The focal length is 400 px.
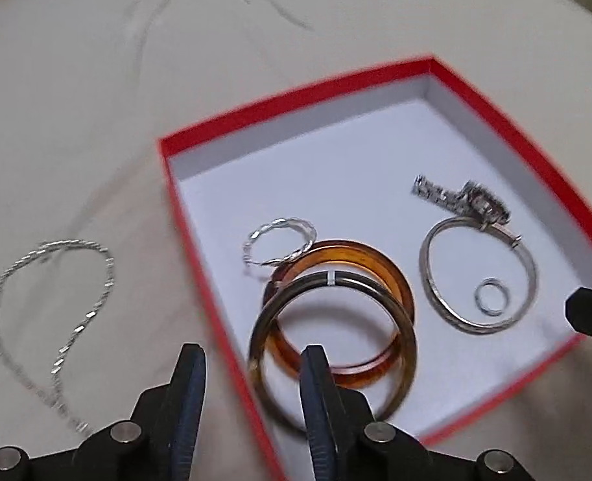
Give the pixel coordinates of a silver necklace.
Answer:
[78,331]

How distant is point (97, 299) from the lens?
0.204 metres

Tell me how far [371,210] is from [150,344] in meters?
0.142

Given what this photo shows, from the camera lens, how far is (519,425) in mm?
156

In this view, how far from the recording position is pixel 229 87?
30.9 cm

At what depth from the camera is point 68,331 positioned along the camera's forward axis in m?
0.192

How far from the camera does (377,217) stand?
0.739 feet

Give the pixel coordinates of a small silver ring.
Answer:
(493, 297)

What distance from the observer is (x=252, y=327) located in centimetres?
19.1

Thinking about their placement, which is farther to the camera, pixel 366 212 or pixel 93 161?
pixel 93 161

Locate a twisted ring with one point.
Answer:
(288, 222)

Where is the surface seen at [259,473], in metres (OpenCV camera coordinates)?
(-0.014, 0.102, 0.154)

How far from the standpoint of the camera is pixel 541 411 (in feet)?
0.521

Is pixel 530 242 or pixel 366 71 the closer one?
pixel 530 242

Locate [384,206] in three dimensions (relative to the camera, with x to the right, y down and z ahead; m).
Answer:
(0.052, -0.020, 0.229)

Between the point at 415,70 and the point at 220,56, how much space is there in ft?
0.599

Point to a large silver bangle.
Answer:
[428,266]

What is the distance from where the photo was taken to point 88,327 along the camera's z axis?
0.194m

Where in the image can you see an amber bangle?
(366, 253)

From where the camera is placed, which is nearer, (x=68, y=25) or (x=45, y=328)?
(x=45, y=328)

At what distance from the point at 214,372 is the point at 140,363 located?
3.9 centimetres

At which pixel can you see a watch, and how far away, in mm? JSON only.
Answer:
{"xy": [470, 198], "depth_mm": 224}

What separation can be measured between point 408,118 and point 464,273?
0.125 m
